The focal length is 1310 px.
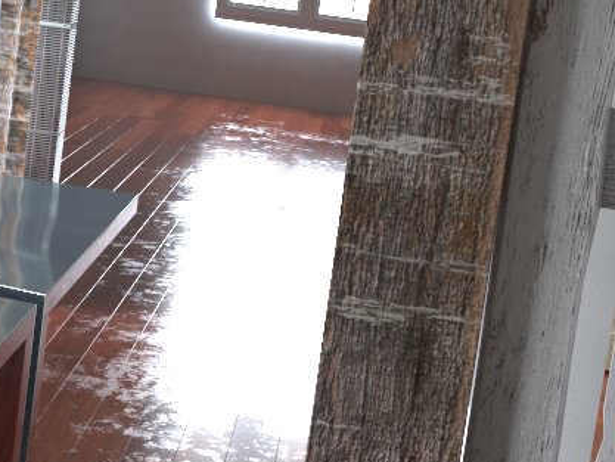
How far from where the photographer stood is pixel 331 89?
11.3 metres

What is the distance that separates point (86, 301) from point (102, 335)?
397 millimetres

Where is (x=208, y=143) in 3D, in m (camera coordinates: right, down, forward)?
(-0.68, -0.60, 8.96)

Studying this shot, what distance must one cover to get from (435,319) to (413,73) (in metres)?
0.29

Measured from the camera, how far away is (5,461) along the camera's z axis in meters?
2.94

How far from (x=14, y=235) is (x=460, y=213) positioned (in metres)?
2.16

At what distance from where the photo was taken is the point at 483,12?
1443 mm

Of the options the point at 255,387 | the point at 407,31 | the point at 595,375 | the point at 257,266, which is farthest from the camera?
the point at 257,266

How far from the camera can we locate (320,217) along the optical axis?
23.6 ft

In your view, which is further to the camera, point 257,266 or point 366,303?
point 257,266

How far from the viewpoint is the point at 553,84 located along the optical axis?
150 centimetres

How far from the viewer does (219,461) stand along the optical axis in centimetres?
389

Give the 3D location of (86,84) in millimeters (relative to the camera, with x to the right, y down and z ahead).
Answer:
(-1863, -1225, 10931)

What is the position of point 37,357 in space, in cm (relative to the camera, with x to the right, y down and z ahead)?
(-61, 28, 302)

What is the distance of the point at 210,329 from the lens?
505 cm

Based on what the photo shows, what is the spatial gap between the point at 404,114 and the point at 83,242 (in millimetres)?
2118

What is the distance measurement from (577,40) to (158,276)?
4291 millimetres

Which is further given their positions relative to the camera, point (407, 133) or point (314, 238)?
point (314, 238)

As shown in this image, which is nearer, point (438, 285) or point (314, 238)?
point (438, 285)

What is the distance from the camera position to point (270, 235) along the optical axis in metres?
6.64

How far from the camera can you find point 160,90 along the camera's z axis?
36.7ft

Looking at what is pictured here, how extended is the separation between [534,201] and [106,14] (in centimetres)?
1007

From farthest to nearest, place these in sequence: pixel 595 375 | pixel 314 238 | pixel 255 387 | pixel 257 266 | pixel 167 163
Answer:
pixel 167 163 → pixel 314 238 → pixel 257 266 → pixel 255 387 → pixel 595 375
